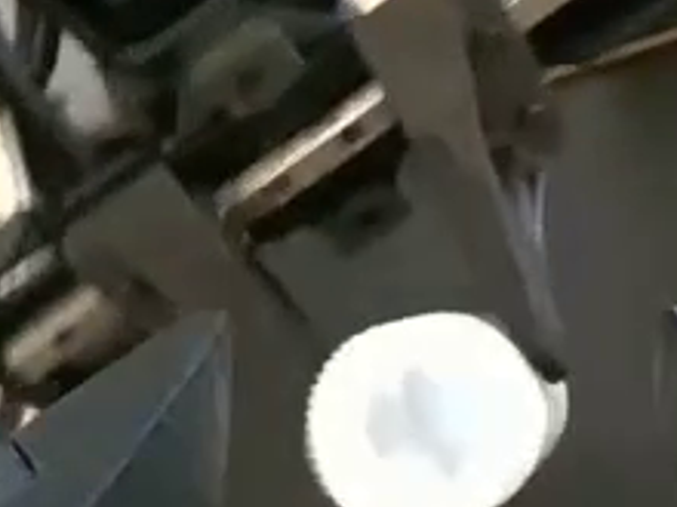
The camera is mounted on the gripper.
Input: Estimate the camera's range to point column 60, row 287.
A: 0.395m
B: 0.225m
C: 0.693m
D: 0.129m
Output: B
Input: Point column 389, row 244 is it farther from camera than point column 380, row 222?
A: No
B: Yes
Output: B
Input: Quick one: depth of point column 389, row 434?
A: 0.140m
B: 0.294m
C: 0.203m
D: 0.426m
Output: A
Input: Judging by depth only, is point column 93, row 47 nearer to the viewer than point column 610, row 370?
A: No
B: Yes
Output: B
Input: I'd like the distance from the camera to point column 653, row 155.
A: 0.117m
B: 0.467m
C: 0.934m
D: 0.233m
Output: B
